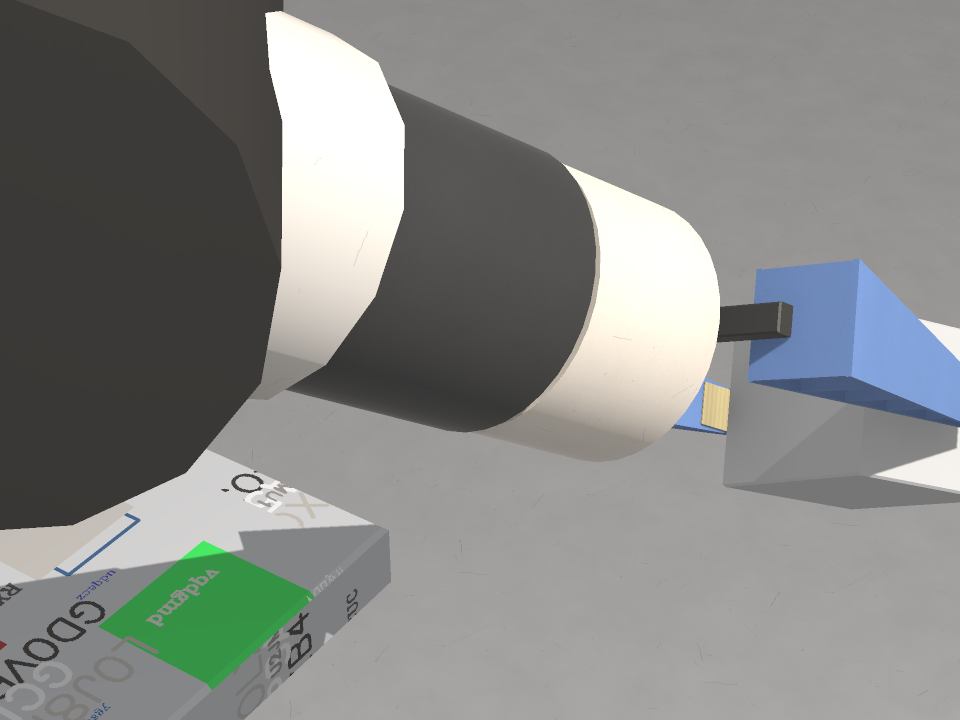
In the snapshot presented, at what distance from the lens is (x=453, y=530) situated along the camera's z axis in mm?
1916

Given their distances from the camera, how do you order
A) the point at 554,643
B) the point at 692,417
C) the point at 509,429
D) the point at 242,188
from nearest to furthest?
the point at 242,188, the point at 509,429, the point at 692,417, the point at 554,643

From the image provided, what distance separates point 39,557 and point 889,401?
310mm

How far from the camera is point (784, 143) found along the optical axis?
2.608 metres

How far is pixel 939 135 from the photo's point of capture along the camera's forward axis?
2626 millimetres

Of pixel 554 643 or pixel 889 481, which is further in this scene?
pixel 554 643

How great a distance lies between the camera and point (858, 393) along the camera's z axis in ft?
1.613

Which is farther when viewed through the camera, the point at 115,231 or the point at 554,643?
the point at 554,643

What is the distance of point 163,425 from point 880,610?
156.6 cm

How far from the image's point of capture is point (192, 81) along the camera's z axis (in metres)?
0.301

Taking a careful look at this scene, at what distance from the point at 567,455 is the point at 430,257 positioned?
0.105m

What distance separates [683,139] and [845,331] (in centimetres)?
220.2

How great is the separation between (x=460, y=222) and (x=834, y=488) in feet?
0.706

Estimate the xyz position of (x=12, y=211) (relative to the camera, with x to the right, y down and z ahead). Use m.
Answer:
(-0.077, -0.024, 0.304)

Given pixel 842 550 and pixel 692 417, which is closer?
pixel 692 417

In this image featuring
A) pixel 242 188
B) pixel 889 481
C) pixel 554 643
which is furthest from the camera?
pixel 554 643

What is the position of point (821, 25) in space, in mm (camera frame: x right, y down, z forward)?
(543, -532, 2932)

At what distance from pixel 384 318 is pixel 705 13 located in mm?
2665

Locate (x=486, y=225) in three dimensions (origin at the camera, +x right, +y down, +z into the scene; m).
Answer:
(0.001, -0.030, 0.405)

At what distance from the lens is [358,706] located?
1.709m

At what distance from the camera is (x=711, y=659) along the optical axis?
5.767ft

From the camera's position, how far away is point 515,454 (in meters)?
2.021

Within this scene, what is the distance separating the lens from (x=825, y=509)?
6.369ft
